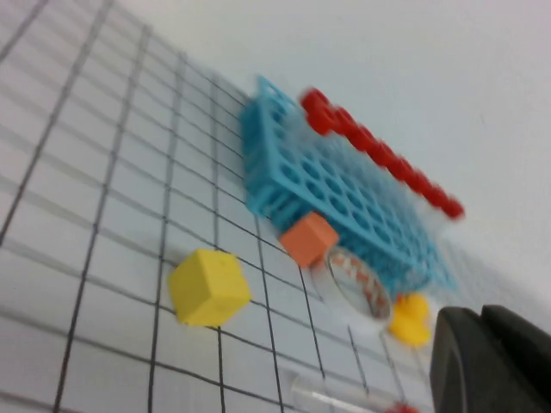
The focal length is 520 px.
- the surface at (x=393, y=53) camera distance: 64.8 cm.
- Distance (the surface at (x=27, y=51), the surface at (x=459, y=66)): 50.8 cm.
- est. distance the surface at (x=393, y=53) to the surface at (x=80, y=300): 50.3 cm.
